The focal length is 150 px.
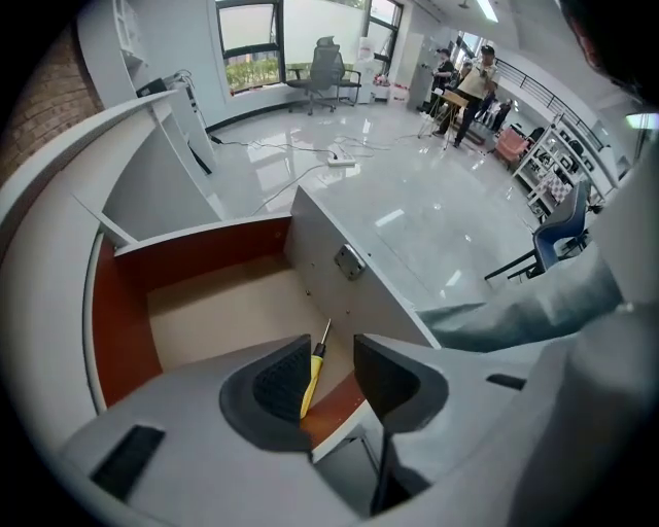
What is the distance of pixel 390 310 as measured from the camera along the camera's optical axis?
174mm

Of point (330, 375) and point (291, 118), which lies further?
point (291, 118)

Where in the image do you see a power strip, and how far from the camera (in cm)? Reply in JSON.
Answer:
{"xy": [341, 159], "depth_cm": 115.3}

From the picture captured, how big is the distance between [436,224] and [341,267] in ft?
3.487

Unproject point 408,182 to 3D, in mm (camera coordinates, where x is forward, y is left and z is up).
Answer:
(1136, -622, 654)

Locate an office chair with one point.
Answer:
(327, 67)

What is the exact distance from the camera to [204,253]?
0.206m

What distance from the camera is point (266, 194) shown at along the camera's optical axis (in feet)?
3.104

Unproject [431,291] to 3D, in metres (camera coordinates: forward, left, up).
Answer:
(0.743, -0.528, -0.162)

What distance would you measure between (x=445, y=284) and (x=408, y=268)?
0.821 feet

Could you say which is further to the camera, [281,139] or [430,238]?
[281,139]

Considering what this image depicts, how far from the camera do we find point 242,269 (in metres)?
0.276

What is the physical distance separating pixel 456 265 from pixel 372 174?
2.970 feet

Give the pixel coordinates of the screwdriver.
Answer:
[311,378]

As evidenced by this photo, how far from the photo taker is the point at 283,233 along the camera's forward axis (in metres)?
0.295

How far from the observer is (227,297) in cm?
23.3

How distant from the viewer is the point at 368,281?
0.188m

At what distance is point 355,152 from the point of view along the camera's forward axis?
1.264 metres
